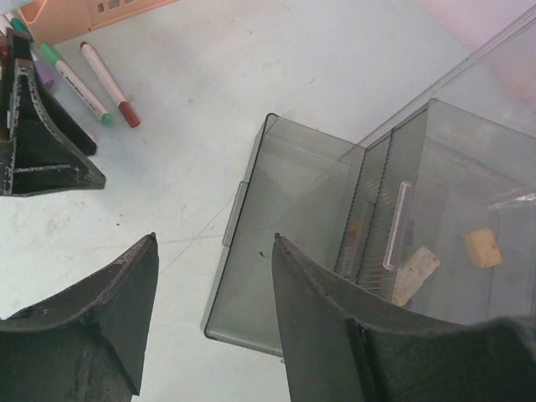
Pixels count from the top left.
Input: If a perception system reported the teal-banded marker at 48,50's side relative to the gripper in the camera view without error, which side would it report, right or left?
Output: Left
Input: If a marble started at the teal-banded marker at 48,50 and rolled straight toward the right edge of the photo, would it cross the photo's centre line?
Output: Yes
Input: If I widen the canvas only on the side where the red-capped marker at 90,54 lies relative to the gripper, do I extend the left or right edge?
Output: Left
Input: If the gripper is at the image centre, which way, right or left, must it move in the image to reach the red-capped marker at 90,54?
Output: Left
